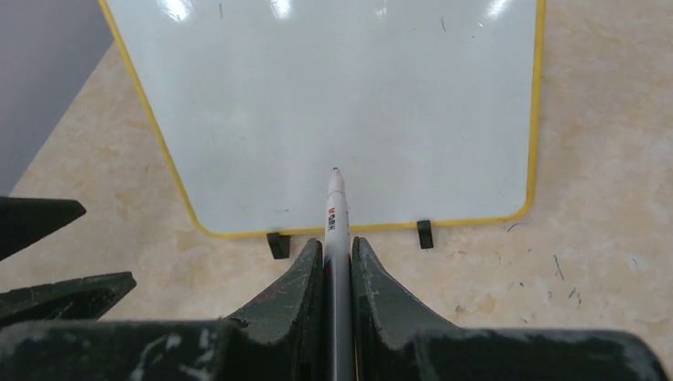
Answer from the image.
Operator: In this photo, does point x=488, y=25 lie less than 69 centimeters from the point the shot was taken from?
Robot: Yes.
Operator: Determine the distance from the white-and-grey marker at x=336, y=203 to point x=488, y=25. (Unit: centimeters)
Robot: 21.6 centimeters.
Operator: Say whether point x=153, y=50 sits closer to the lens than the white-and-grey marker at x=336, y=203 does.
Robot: No.
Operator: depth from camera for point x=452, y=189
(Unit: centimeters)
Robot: 36.6 centimeters.
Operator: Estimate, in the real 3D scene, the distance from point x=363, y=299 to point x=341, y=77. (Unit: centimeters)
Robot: 27.1 centimeters.
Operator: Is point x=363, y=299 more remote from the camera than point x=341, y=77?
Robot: No.
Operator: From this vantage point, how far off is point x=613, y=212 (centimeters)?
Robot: 37.7 centimeters.
